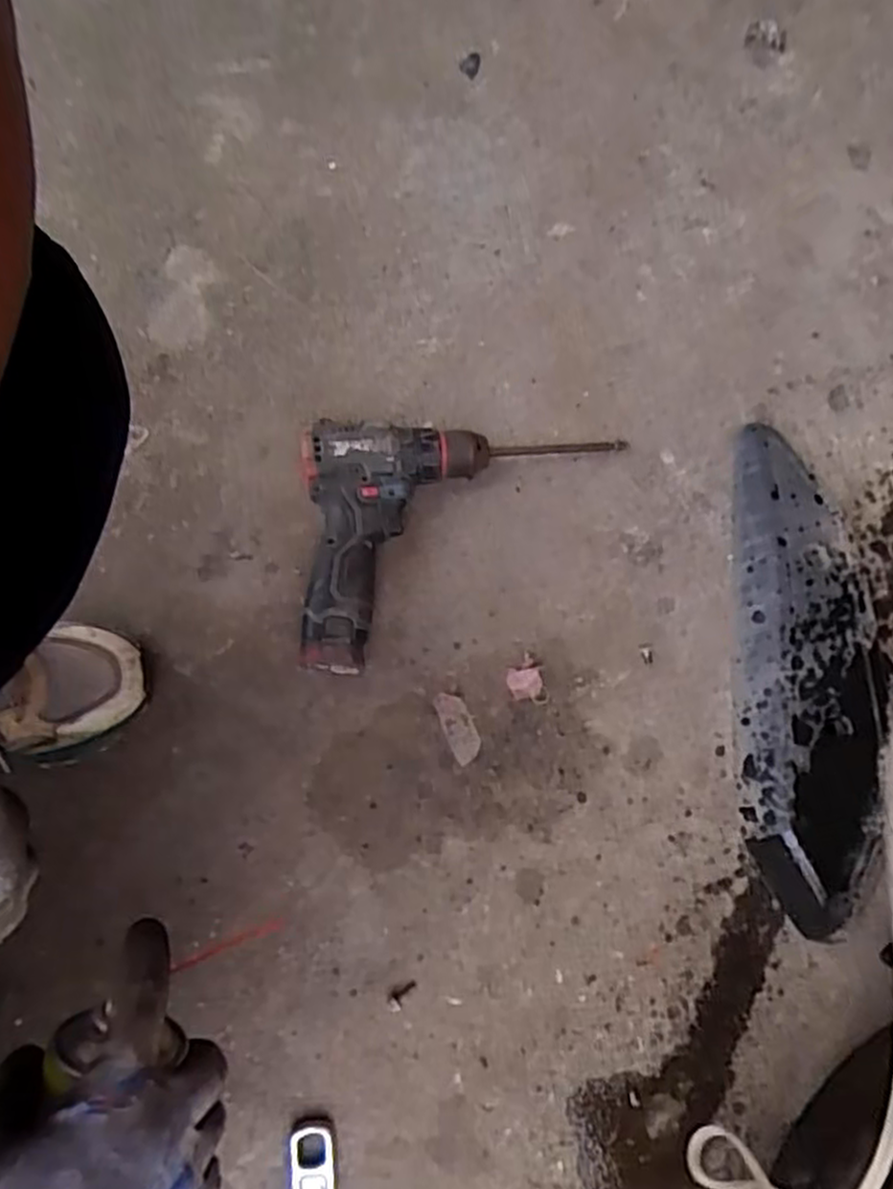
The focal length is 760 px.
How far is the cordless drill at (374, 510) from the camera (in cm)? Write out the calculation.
Edge pixels: (301, 445), (627, 445)
Real size ≈ 25.6 cm
Size in the image = 627 - 301 = 326 px
Depth = focal length * real size / size in the image = 760 * 25.6 / 326 = 59.7 cm
